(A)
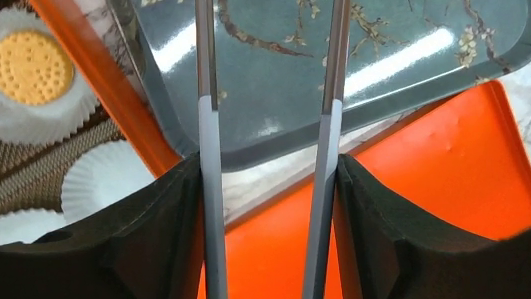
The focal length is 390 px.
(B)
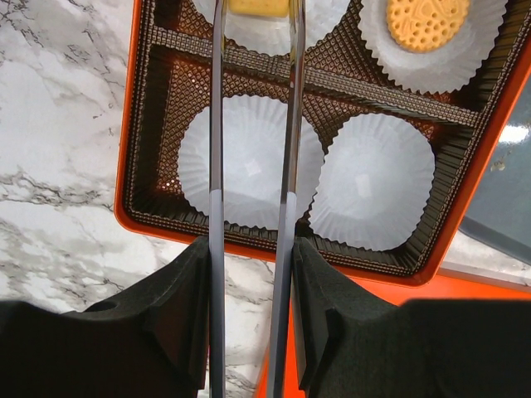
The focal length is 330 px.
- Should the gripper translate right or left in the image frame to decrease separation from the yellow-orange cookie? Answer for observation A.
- left
